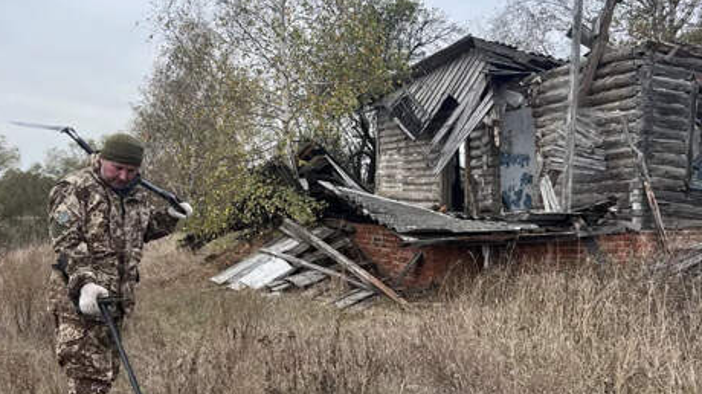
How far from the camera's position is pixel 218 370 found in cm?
386

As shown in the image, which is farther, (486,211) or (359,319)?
(486,211)

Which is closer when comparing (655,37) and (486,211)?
(486,211)

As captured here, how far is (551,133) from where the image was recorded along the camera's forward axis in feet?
33.9

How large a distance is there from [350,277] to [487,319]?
517cm

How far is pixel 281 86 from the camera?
12.2 metres

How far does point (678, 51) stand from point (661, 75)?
0.42 metres

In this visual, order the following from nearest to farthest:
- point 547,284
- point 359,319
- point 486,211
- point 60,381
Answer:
point 60,381, point 547,284, point 359,319, point 486,211

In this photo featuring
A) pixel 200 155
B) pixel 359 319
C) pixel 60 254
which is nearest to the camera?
pixel 60 254

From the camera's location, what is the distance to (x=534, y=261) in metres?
8.99

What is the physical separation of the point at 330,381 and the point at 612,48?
331 inches

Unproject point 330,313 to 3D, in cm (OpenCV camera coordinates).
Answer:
(-29, 160, 783)

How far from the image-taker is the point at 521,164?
11845 mm

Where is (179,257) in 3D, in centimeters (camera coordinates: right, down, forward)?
(-410, 144, 1347)

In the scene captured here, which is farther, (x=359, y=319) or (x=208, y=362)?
(x=359, y=319)

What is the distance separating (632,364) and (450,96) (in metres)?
8.99

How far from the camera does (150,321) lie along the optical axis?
22.6ft

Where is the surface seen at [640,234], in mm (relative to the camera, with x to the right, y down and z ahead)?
(4460, 590, 9295)

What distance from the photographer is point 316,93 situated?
41.1ft

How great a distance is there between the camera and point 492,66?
37.3 feet

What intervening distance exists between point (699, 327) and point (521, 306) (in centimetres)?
136

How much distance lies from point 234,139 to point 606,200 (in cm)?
687

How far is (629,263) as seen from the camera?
682cm
